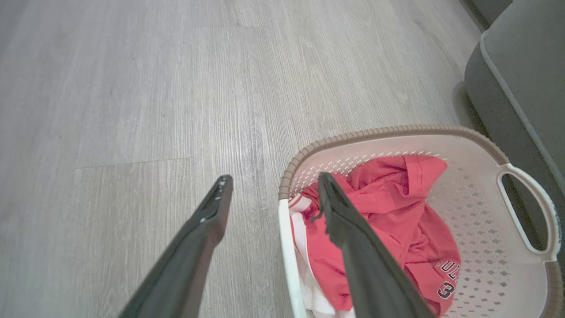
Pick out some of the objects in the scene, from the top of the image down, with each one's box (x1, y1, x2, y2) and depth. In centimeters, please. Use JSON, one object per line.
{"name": "white laundry basket", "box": [279, 125, 563, 318], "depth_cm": 25.0}
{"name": "white cloth", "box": [289, 194, 355, 318], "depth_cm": 24.9}

